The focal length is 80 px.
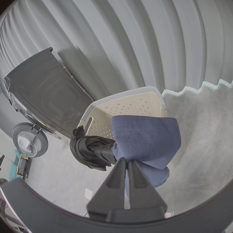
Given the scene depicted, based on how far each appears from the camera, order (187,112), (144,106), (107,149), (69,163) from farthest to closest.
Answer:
(69,163)
(187,112)
(144,106)
(107,149)

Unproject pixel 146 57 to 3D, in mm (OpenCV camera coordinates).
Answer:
(198, -421, 447)

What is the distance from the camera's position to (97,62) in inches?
22.03

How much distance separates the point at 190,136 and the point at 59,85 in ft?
3.045

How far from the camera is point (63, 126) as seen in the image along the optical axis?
0.468 m

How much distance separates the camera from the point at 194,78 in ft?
1.429

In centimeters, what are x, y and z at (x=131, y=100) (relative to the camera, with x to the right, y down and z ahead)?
(7.1, -7.8, 37.1)

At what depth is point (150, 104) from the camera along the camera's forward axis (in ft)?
1.141

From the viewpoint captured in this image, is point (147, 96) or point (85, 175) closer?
point (147, 96)

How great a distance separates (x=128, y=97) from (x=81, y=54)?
0.612m

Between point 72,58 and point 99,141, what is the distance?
28.52 inches

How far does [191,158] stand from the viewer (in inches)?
11.49

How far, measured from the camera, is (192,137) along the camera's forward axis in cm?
34.8

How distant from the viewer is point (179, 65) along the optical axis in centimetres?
40.8

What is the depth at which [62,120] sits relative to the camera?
1.537 feet

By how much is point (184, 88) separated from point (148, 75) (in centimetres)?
38.8

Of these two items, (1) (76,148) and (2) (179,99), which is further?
(2) (179,99)

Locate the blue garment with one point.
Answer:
[147,138]
